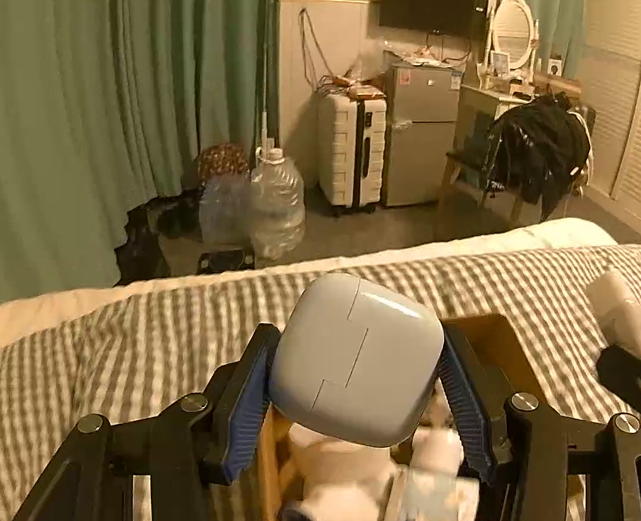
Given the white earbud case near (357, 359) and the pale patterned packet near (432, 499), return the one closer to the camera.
the white earbud case
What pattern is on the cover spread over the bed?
It has a checked pattern in light and darker tones.
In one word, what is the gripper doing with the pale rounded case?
Holding
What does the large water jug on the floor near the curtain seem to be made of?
It seems to be made of clear plastic.
